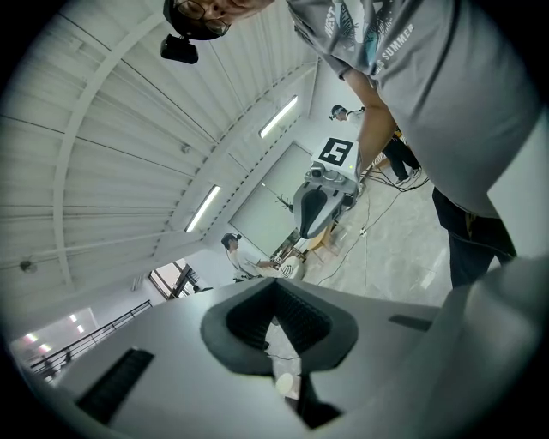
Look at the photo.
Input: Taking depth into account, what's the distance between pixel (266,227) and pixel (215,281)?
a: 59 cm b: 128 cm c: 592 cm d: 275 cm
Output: d
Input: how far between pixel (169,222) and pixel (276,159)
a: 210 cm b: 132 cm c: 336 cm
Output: c
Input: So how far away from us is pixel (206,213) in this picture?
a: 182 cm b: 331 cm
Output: b
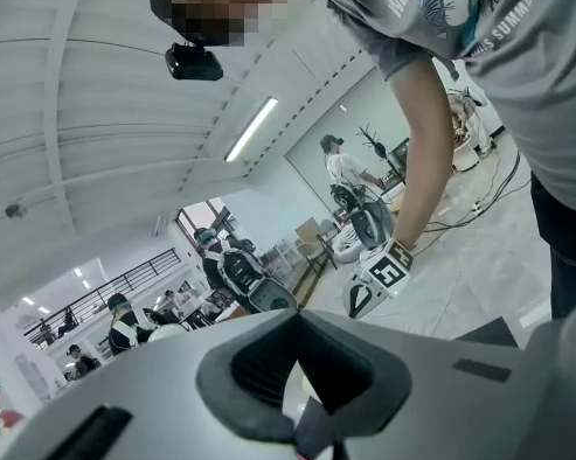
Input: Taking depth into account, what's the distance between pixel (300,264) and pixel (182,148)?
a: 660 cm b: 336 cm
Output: b
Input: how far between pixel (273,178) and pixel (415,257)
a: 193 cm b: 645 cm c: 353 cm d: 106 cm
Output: c
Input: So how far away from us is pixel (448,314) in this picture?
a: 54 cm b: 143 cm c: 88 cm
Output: c
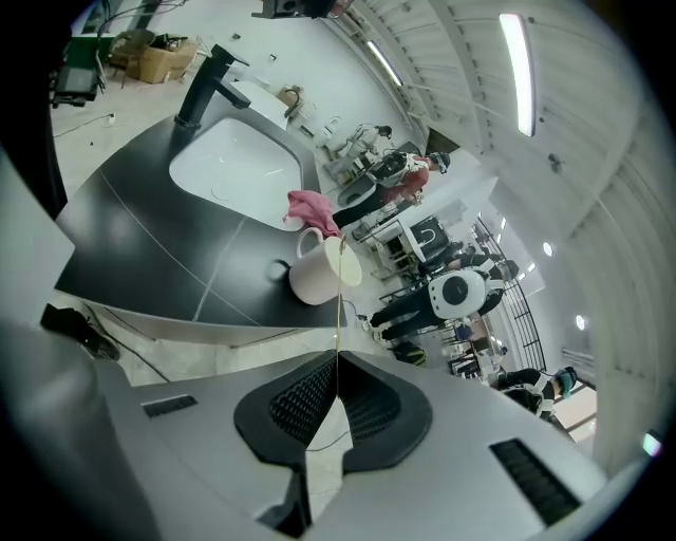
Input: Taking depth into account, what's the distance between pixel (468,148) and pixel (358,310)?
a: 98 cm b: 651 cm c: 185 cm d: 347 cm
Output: d
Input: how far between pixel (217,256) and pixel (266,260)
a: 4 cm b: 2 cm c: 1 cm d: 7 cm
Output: d
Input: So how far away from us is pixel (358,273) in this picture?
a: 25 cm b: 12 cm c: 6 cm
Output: a
